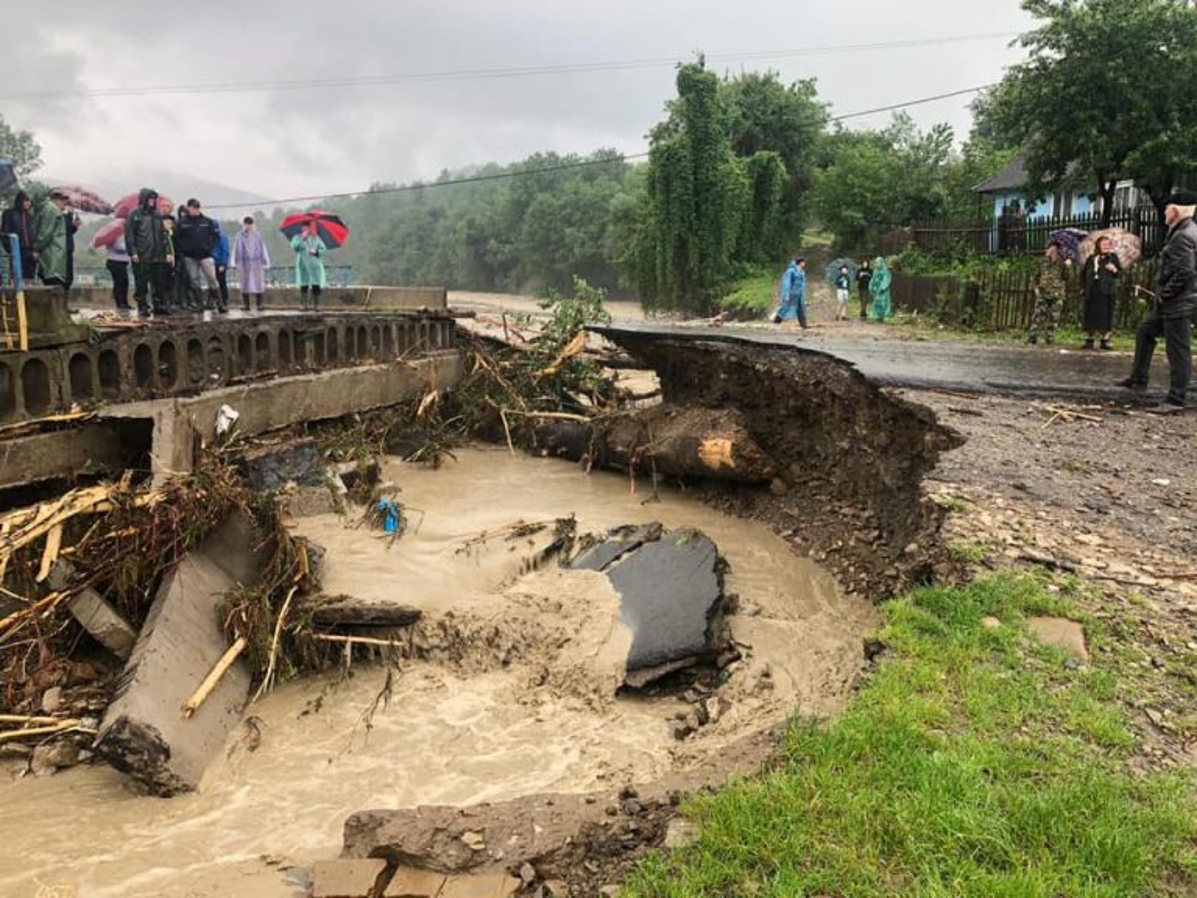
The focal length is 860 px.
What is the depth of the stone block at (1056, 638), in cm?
430.1
